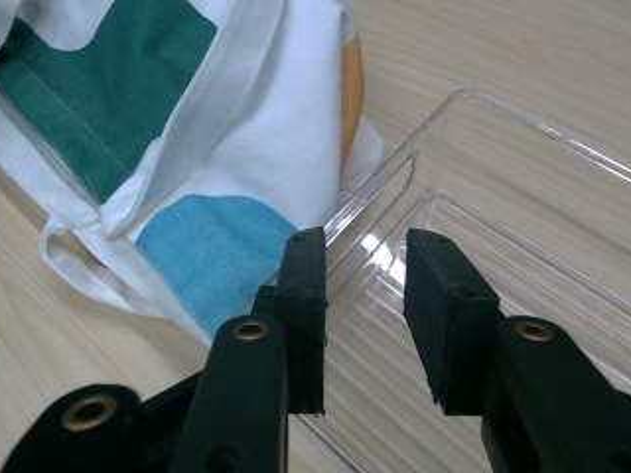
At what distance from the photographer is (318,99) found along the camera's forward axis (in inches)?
7.37

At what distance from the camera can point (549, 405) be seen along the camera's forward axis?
0.054 meters

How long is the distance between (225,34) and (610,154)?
24.4cm

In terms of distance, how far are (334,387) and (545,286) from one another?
0.125 meters

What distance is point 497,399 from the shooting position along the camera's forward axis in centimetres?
7.1

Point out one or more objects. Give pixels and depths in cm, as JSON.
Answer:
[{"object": "thin tray wall", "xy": [551, 245], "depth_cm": 23.8}, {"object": "bag", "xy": [109, 79], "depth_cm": 25.7}]

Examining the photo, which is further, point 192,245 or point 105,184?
point 105,184

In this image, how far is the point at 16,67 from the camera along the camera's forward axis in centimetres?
28.8

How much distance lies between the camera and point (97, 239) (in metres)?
0.223

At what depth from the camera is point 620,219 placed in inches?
9.52

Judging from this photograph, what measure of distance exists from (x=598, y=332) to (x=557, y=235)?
57 mm

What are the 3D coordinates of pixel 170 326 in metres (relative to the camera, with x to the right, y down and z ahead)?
(-0.077, 0.048, 0.231)

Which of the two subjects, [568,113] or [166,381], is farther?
[568,113]

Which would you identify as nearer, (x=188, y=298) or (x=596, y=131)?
(x=188, y=298)

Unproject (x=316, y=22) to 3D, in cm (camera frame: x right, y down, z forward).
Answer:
(0.1, -9.5, 19.0)

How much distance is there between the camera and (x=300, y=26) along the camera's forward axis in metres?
0.191

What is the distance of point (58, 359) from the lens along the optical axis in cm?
22.7

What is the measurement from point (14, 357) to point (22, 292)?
3.8 centimetres
